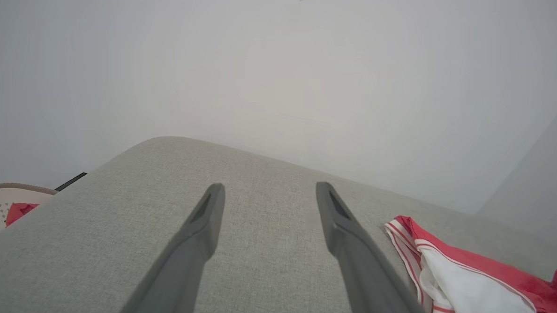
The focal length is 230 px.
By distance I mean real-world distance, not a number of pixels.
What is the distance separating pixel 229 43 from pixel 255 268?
1.629 feet

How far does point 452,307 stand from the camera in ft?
0.81

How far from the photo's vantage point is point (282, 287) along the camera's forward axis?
9.62 inches

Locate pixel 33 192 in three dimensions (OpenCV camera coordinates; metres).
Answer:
(-0.665, 0.098, 0.584)

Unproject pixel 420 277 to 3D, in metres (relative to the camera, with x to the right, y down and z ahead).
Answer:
(0.176, 0.150, 0.286)

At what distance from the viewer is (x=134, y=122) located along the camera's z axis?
25.57 inches

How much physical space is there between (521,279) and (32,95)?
108.5 cm

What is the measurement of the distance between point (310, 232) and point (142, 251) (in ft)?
0.66

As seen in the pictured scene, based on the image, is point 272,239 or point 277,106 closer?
point 272,239

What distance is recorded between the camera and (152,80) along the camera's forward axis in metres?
0.59

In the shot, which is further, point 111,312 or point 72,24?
point 72,24

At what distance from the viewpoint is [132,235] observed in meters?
0.26

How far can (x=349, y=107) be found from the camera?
0.60 metres

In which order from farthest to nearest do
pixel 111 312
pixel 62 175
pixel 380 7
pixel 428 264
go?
pixel 62 175 > pixel 380 7 > pixel 428 264 > pixel 111 312

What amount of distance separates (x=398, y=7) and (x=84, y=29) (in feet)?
2.46

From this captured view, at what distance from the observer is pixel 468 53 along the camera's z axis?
0.53 m

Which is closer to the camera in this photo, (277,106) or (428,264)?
(428,264)

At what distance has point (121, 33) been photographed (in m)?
0.54

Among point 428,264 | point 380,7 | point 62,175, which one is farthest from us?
point 62,175

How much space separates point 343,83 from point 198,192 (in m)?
0.44

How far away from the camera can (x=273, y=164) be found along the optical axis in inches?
17.43

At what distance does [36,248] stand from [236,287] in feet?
0.69

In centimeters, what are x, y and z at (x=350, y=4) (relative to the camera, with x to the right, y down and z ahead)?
(15.5, -32.9, 48.9)
